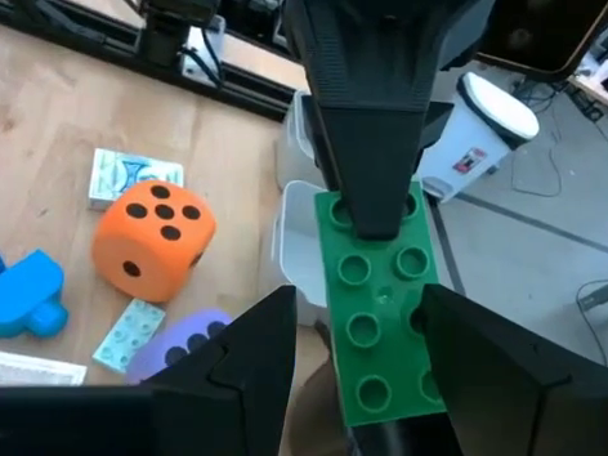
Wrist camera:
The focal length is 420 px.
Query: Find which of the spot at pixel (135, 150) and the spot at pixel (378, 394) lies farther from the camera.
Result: spot at pixel (135, 150)
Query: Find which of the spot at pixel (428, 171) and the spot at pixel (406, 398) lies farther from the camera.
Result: spot at pixel (428, 171)
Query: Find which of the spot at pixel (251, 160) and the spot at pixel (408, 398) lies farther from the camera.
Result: spot at pixel (251, 160)
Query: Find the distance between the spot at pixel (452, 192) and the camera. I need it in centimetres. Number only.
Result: 234.0
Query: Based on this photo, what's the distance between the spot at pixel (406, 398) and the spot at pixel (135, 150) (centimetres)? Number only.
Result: 46.2
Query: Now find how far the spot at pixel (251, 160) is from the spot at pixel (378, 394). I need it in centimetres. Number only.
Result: 48.9
